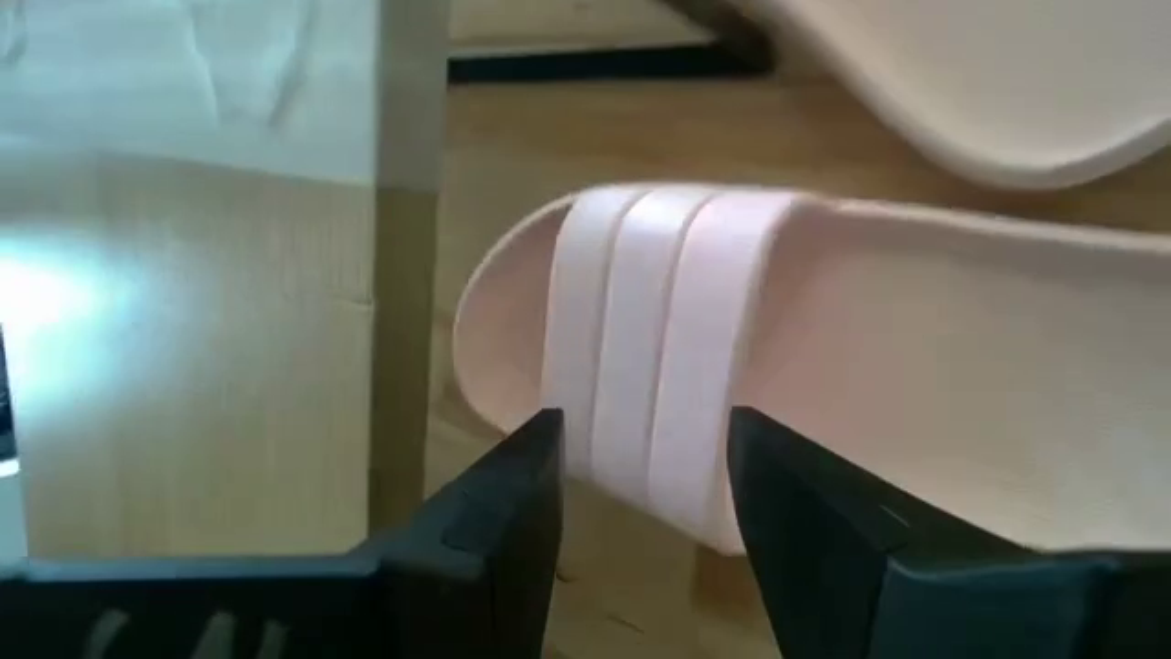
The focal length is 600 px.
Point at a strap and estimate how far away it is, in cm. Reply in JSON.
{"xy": [738, 222], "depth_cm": 15.2}
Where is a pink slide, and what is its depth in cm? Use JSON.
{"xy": [945, 337], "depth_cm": 17.4}
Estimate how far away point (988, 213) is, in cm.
16.6
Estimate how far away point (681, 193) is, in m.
0.17
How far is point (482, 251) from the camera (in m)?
0.27
